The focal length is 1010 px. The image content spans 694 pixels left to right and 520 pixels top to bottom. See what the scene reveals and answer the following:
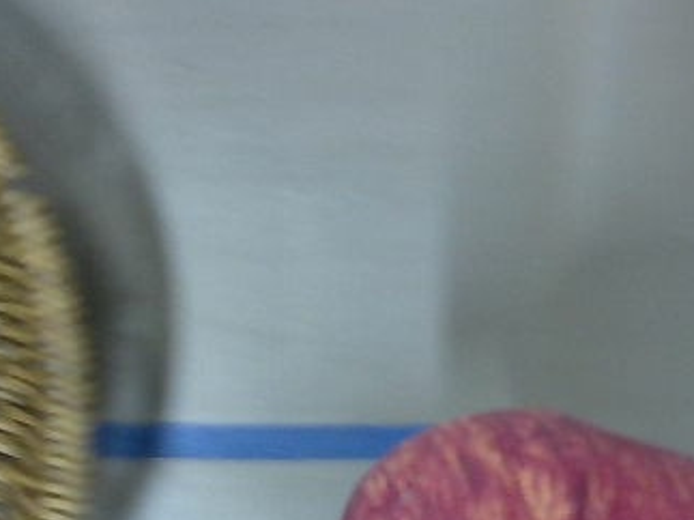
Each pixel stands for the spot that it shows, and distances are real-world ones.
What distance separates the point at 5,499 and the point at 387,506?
181 mm

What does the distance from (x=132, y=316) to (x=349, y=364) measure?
59 millimetres

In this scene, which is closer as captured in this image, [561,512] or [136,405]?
[561,512]

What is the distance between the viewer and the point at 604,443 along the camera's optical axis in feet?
0.393

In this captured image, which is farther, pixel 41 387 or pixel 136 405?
pixel 136 405

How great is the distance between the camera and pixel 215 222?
0.875ft

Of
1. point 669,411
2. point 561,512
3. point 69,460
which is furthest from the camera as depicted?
point 669,411

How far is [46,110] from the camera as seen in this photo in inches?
10.59

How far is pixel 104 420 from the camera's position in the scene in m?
0.276

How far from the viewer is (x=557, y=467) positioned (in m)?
0.114

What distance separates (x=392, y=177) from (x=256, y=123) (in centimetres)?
3.8

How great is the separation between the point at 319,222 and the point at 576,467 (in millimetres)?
157

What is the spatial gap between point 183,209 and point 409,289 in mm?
63

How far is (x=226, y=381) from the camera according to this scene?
0.889 feet

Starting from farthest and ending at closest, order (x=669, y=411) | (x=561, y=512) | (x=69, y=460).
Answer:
(x=669, y=411), (x=69, y=460), (x=561, y=512)

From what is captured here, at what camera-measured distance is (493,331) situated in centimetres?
26.0

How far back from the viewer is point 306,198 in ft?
0.863

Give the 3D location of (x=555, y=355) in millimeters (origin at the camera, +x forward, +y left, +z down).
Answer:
(259, -54, 25)

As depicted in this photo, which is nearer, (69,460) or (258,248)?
(69,460)

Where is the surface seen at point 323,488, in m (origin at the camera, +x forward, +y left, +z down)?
(0.271, 0.006, 0.062)

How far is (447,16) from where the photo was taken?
0.253 meters

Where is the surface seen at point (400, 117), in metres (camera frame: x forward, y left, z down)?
(0.257, -0.014, -0.036)

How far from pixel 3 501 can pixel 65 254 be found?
0.220 ft
